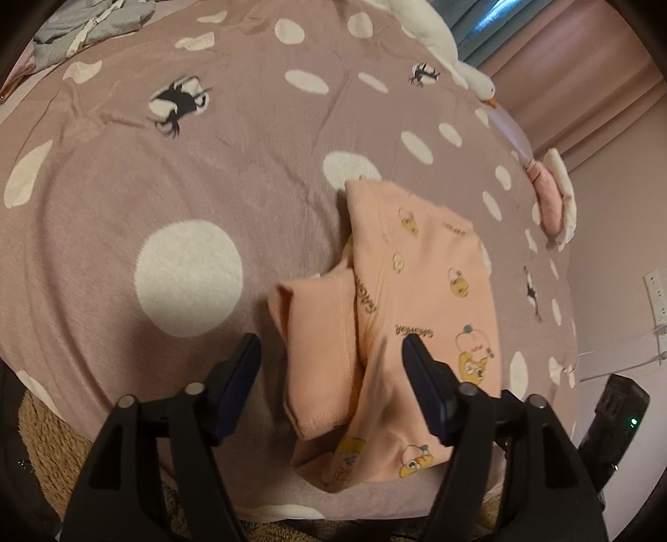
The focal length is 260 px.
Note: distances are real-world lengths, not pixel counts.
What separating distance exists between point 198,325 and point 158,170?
4.57 inches

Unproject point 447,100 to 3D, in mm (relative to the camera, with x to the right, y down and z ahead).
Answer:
(272, -414, 467)

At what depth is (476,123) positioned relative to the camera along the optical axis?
1.625 feet

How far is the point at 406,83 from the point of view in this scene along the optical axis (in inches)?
17.46

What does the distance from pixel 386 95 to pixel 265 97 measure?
0.902 ft

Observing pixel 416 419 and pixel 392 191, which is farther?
pixel 392 191

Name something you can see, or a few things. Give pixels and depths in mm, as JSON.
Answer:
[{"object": "small peach garment", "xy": [421, 292], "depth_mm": 174}]

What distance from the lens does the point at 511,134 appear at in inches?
31.11

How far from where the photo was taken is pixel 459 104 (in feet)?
1.56

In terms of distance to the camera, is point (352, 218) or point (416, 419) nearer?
point (416, 419)

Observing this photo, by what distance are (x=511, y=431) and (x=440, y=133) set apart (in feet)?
1.75

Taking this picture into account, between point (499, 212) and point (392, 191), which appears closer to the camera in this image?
point (392, 191)

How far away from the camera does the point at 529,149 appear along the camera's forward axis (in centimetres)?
90.9

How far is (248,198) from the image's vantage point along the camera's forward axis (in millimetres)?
170

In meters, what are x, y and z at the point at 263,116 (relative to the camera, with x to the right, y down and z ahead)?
(-0.071, -0.157, 0.215)

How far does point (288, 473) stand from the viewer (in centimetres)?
11.4

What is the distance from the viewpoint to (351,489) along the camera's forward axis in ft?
0.41

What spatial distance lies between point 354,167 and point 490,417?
24.2 cm
